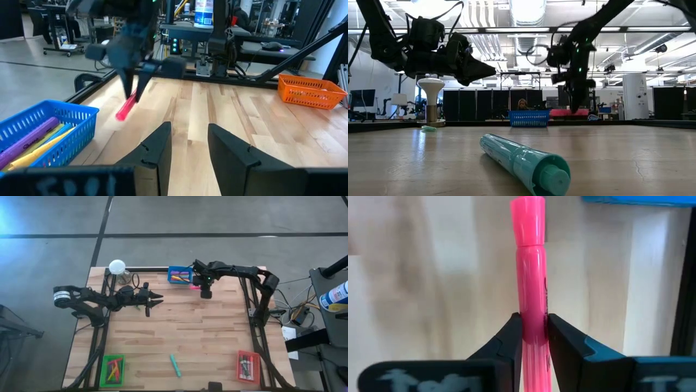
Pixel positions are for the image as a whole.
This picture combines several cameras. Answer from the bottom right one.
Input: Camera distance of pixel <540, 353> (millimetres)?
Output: ~103 mm
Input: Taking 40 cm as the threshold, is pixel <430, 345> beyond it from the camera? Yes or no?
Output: no
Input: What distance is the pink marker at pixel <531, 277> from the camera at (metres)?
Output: ~0.101 m
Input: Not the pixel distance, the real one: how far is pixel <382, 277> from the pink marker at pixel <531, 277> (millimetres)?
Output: ~129 mm
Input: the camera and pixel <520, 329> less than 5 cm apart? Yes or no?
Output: no
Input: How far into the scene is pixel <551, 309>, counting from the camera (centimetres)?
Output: ~17.1 cm
